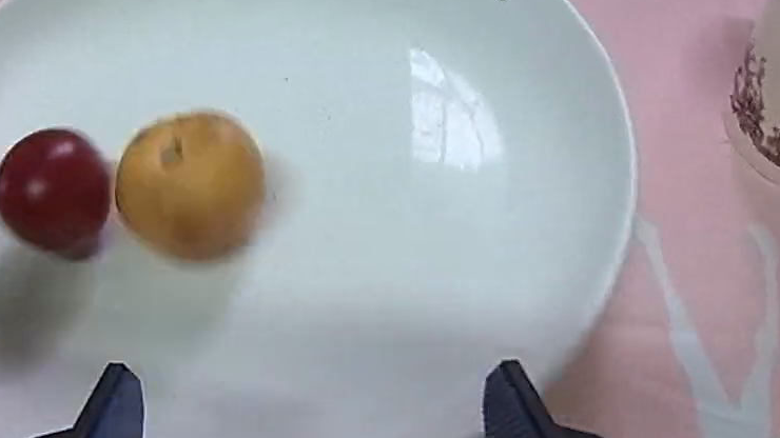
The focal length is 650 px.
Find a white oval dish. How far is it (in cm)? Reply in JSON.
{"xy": [440, 123], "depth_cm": 22.3}
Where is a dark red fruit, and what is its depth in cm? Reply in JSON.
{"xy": [53, 175], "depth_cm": 18.2}
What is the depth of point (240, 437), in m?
0.168
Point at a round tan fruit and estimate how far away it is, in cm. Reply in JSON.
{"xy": [188, 180], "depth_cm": 17.9}
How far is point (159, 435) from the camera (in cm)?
17.0
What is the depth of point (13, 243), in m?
0.210
